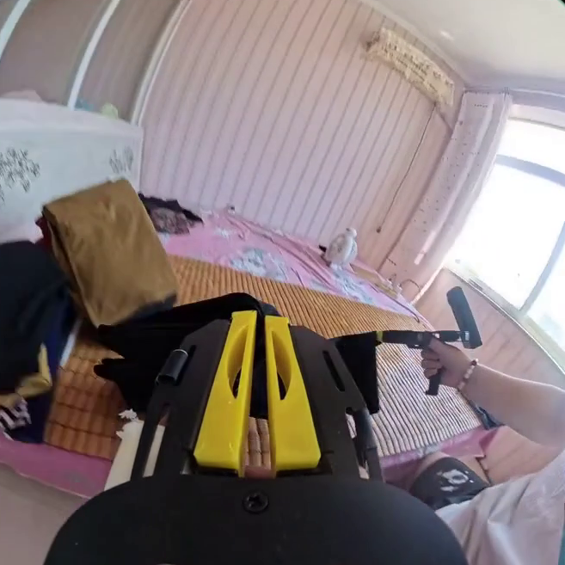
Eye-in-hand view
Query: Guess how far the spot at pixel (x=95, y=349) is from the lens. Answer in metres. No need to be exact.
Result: 0.4
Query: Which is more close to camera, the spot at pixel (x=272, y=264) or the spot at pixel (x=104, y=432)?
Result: spot at pixel (x=104, y=432)
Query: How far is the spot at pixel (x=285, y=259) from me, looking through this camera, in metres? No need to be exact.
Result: 1.6
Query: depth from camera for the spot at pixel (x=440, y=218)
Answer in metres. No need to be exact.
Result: 2.2
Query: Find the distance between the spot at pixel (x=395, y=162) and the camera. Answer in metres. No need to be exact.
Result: 2.2
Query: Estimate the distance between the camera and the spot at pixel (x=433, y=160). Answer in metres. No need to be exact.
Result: 2.2
